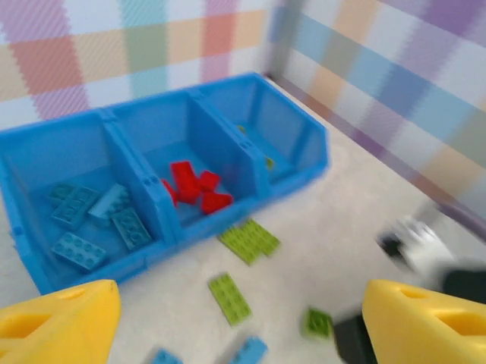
<question>If I put my fingers on the right side of the longer blue brick near (x=115, y=200), from the camera's view, are they between the longer blue brick near (x=115, y=200) and the green brick near (x=223, y=288)?
a. no
b. yes</question>
<answer>b. yes</answer>
<question>If the green brick near (x=223, y=288) tows the longer blue brick near (x=115, y=200) behind it, which way is the pair heading in the image, left or right?
a. right
b. left</question>
<answer>a. right</answer>
